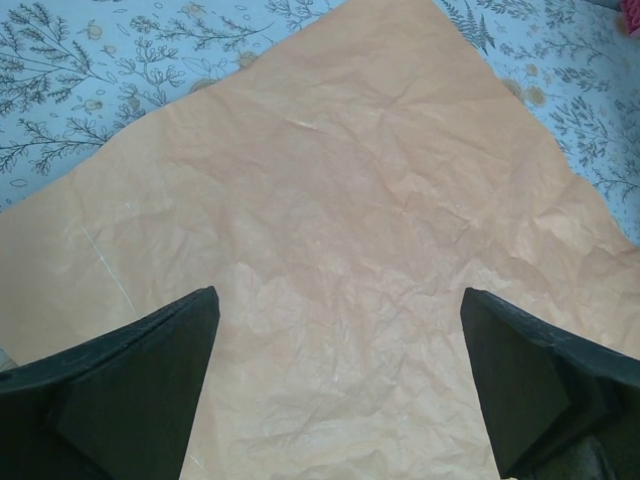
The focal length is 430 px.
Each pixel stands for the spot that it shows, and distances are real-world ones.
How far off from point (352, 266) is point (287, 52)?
22.0 cm

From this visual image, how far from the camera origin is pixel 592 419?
68mm

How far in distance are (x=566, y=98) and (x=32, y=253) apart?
1.997ft

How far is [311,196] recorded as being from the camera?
0.395 metres

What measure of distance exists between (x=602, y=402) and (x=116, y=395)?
8.7 centimetres

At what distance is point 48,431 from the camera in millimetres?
67

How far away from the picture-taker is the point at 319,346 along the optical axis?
0.365 m

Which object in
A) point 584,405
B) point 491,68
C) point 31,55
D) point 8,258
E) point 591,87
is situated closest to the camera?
point 584,405

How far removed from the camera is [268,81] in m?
0.413

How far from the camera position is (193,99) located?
0.382 meters

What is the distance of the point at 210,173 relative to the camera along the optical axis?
1.207ft

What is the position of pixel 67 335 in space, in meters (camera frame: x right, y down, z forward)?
(-0.173, 0.066, 0.307)

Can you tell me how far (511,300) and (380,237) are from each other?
0.153 meters

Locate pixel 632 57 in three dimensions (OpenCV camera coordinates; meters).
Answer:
(0.472, -0.276, 0.620)

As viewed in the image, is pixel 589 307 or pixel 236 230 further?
pixel 589 307

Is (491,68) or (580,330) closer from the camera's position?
(580,330)

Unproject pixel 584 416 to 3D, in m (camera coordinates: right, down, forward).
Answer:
(0.045, 0.030, 0.070)

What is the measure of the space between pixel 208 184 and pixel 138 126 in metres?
0.070

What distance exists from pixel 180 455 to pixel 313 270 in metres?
0.263

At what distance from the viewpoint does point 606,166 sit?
54.3cm

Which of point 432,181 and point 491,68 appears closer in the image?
point 432,181

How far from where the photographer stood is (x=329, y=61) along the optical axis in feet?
1.446

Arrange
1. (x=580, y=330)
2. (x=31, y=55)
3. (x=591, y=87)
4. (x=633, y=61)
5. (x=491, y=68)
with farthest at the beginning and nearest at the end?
(x=633, y=61), (x=591, y=87), (x=491, y=68), (x=580, y=330), (x=31, y=55)
